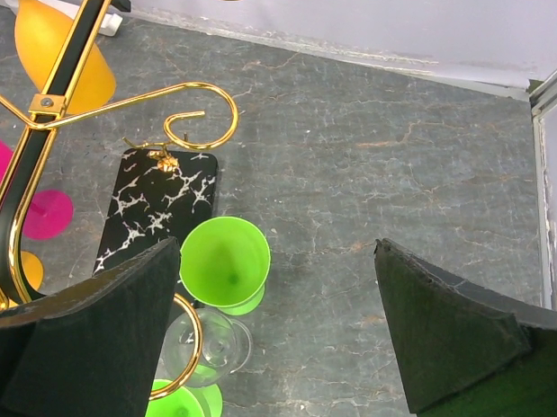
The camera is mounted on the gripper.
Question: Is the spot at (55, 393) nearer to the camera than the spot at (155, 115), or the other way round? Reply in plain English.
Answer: The spot at (55, 393) is in front.

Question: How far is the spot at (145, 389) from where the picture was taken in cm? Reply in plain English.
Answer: It's 11.1 centimetres away.

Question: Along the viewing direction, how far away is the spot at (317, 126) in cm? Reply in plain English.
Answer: Looks like 57.0 centimetres.

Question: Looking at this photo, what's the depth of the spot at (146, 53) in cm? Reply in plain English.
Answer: Looks like 60.8 centimetres.

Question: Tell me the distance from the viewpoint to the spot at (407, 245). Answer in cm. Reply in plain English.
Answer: The camera is 50.3 centimetres from the spot at (407, 245).

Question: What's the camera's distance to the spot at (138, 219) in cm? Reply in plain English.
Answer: The camera is 47.9 centimetres from the spot at (138, 219).

